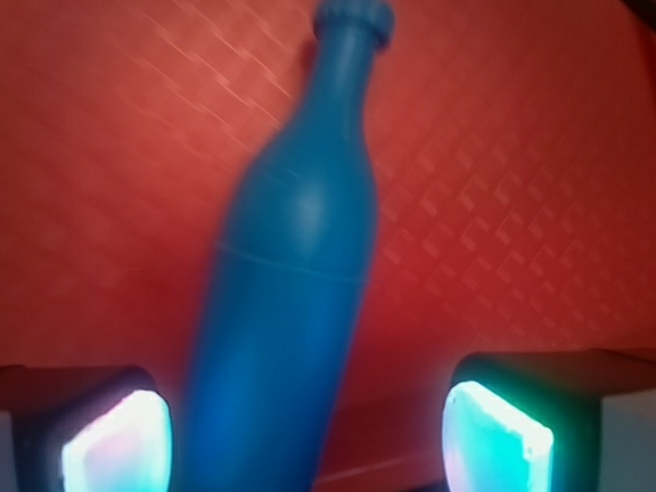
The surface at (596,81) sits 11 centimetres from the camera.
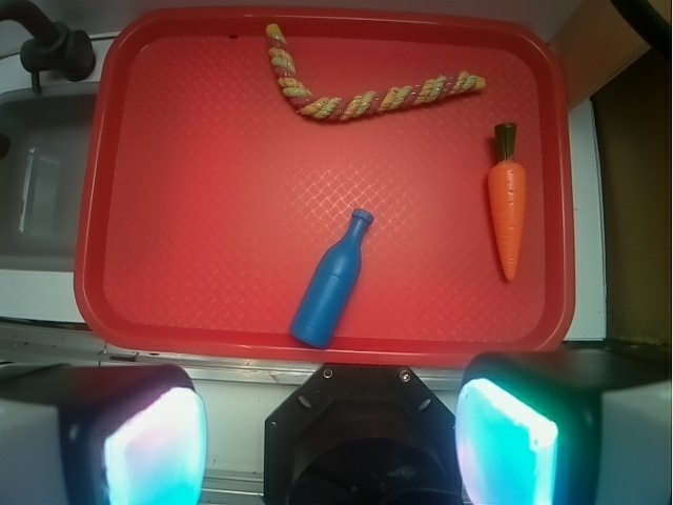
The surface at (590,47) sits 26 centimetres from the camera.
